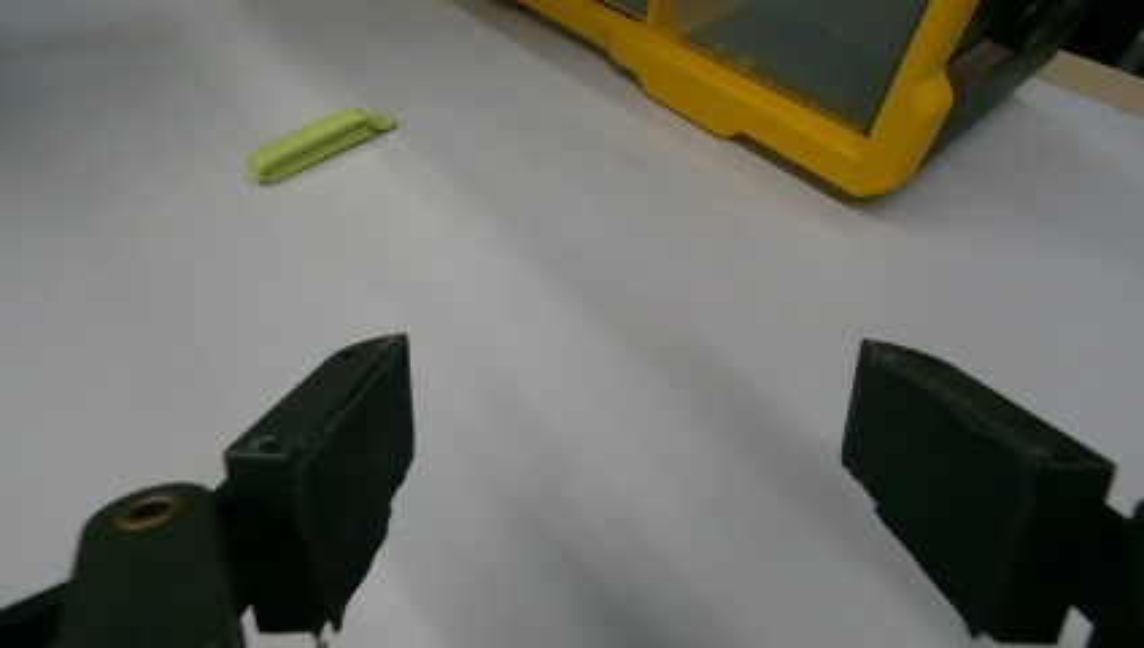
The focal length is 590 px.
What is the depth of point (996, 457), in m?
0.070
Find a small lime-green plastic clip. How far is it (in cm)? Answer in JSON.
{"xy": [346, 128], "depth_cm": 25.8}
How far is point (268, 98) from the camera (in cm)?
29.4
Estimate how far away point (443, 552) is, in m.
0.156
